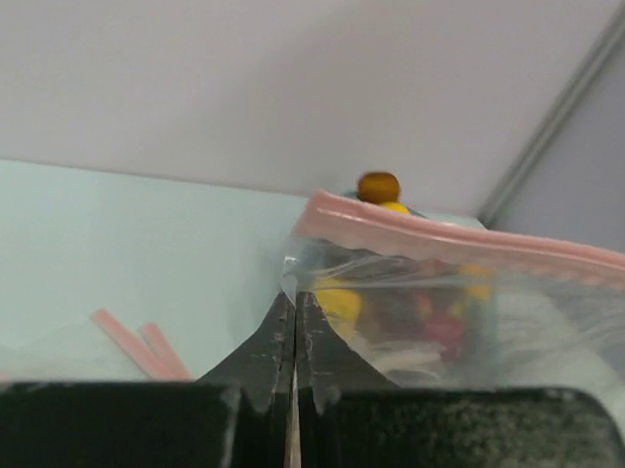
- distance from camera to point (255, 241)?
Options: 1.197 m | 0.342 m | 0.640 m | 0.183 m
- 0.640 m
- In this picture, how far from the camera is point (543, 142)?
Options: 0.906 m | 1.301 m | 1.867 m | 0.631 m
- 0.906 m
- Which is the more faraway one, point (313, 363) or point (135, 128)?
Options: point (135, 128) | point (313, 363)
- point (135, 128)
